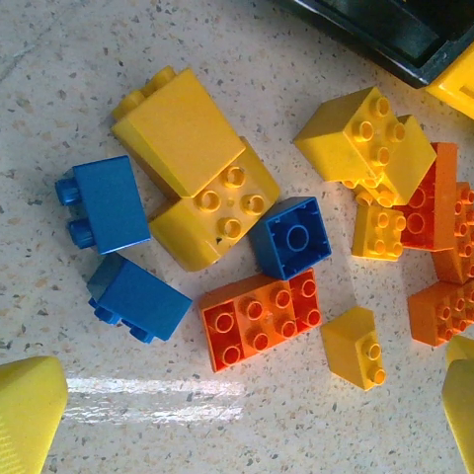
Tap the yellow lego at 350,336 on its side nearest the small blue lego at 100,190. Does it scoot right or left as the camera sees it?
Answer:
right
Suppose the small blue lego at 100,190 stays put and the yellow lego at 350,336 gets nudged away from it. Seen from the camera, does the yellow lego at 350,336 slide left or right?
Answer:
right
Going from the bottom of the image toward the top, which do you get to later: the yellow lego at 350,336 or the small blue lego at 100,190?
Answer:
the small blue lego
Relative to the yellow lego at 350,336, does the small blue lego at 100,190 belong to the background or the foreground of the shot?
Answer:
the foreground
